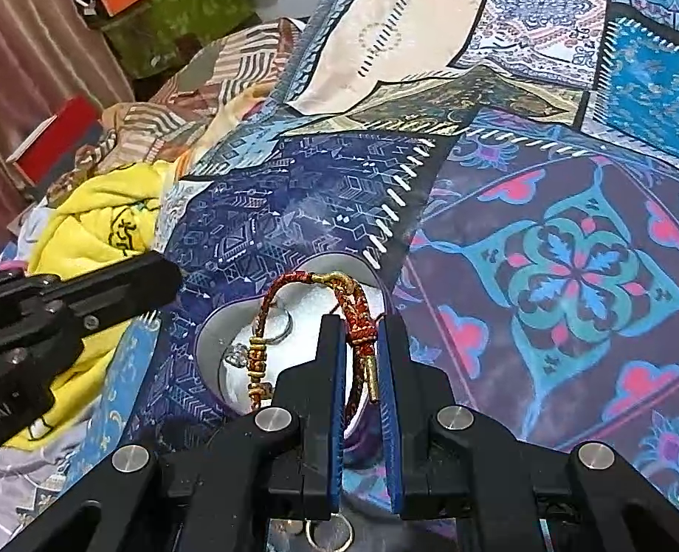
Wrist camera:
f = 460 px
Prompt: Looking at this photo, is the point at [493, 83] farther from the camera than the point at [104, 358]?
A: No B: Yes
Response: A

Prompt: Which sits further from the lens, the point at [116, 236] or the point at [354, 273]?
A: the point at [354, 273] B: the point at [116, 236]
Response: B

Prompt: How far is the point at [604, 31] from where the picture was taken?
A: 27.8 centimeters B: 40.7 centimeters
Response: B

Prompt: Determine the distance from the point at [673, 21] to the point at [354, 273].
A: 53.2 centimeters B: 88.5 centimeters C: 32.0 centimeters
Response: A

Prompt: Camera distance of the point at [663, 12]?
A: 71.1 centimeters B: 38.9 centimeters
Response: B

